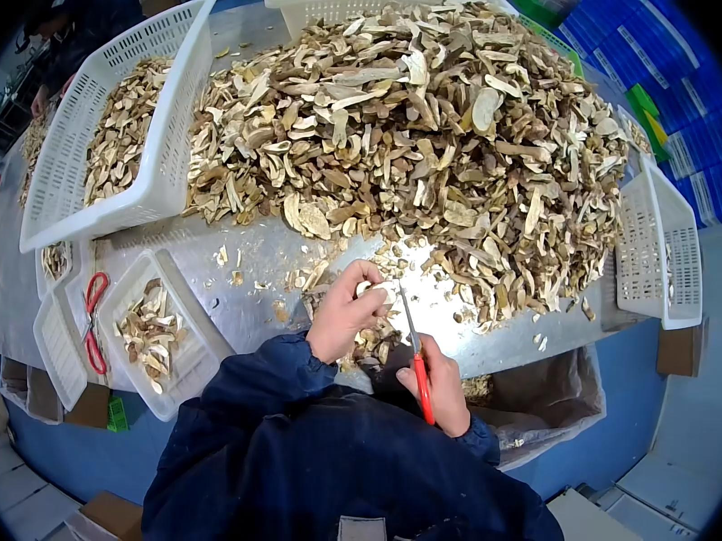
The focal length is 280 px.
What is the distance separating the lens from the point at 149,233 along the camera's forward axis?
421 mm

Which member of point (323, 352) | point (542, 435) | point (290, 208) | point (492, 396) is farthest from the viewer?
point (492, 396)

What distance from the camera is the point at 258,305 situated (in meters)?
0.42

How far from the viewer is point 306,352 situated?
0.938 ft

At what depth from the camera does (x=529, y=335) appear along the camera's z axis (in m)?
0.46

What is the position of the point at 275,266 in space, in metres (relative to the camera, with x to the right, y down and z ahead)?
(-0.136, -0.008, 0.431)

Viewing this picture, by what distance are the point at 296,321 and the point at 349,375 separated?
121 mm

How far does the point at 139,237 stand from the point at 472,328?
65.1 cm

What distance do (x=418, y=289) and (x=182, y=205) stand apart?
442 millimetres

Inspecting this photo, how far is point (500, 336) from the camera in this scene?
453mm

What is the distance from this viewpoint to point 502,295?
42.7 centimetres

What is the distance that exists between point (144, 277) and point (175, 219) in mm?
124

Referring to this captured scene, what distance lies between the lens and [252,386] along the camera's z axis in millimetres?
309

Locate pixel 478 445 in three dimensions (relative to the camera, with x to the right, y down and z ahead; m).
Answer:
(0.158, 0.230, 0.291)

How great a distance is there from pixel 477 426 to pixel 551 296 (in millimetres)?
295

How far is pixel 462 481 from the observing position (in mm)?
202

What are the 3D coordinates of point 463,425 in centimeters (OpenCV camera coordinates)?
(13.6, 20.2, 30.6)

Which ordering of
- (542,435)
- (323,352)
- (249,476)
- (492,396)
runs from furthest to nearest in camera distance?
(492,396), (542,435), (323,352), (249,476)

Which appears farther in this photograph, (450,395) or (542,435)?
(542,435)

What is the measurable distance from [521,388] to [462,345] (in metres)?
0.62

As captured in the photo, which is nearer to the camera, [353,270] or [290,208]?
[353,270]

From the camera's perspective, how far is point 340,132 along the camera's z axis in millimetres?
333

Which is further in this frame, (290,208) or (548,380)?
(548,380)
